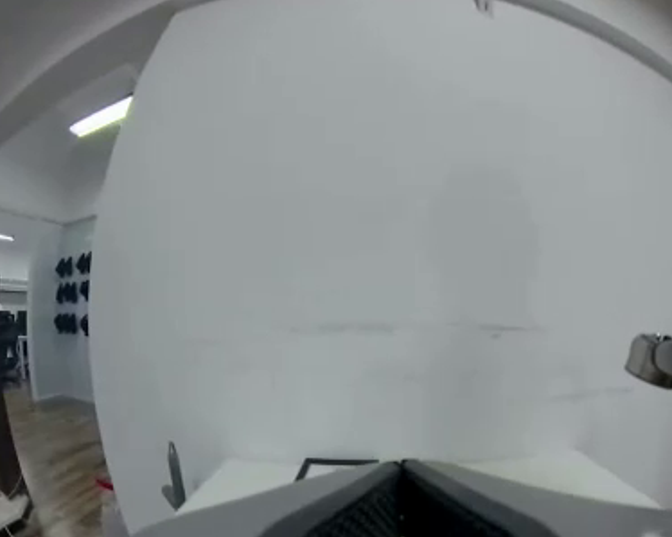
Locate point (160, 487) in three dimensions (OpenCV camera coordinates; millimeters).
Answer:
(-450, 482, 473)

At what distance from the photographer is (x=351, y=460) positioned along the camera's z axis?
430 millimetres

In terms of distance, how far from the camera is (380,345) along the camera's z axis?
478 millimetres

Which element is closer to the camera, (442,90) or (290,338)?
(290,338)

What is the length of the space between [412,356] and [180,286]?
1.628 feet

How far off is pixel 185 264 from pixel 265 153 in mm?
285

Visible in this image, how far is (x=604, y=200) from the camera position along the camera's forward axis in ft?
1.563

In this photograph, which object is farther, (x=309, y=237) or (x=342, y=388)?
(x=309, y=237)

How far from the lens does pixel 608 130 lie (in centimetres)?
51.6

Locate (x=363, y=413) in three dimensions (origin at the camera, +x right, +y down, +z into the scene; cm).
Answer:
(4.5, 27.1, 45.5)

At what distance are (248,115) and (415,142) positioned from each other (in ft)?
1.256

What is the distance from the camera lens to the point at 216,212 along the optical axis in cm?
57.9

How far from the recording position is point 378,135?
0.567 meters

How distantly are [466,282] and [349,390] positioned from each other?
12.04 inches

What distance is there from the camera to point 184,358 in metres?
0.525

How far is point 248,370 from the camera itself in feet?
1.644

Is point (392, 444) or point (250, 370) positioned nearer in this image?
point (392, 444)

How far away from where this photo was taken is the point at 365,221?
0.529 meters

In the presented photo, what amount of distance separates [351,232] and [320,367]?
26.2 cm

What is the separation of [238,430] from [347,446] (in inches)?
8.92

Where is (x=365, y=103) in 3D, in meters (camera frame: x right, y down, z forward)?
(0.054, -0.374, 0.590)
